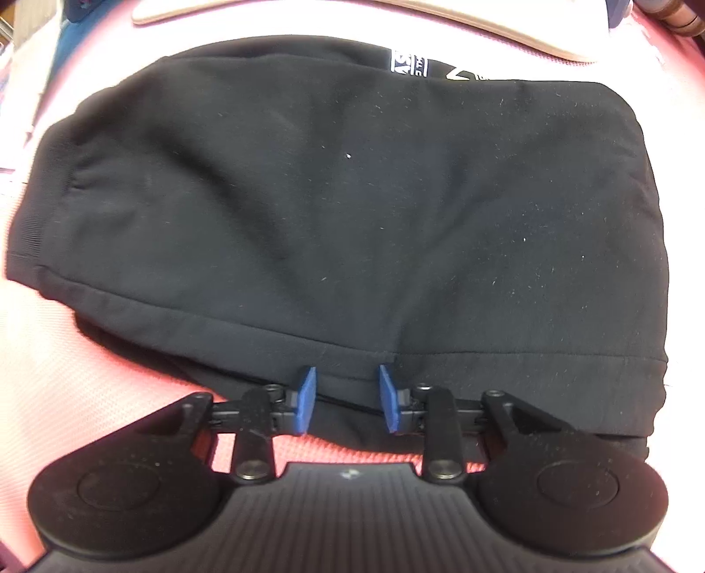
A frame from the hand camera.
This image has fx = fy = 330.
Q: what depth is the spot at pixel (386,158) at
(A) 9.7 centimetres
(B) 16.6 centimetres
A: B
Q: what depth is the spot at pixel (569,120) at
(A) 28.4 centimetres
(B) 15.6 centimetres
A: B
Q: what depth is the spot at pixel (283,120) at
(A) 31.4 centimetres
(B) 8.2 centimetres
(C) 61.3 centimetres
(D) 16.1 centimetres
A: D
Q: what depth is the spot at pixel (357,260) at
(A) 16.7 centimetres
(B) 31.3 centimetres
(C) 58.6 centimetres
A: A
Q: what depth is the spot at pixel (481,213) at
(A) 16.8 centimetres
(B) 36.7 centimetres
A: A
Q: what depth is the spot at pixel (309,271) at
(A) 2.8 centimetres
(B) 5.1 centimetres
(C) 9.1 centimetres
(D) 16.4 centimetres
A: D
